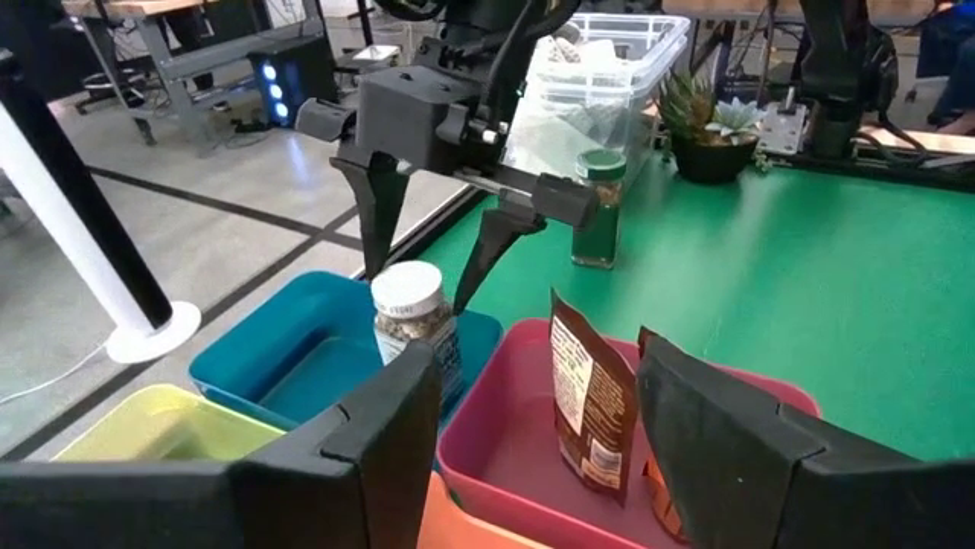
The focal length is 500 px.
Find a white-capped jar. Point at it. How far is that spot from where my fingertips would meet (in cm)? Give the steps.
Where the fingertips would meet: pixel (538, 365), depth ≈ 11.0 cm
White-capped jar: pixel (415, 311), depth ≈ 29.9 cm
Ahead = object depth − fingertip depth = 29.9 − 11.0 = 18.9 cm
Right of the fingertips ≈ -5.7 cm
Down from the fingertips ≈ 0.1 cm
Distance = √(ahead² + right² + down²) = √(18.9² + (-5.7)² + 0.1²) = 19.7 cm
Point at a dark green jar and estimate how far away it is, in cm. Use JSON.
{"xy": [600, 162], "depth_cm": 43.4}
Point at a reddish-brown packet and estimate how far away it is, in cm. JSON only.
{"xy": [597, 410], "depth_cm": 25.8}
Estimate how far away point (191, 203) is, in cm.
247.9
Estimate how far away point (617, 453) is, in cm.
26.3
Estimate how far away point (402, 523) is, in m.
0.075
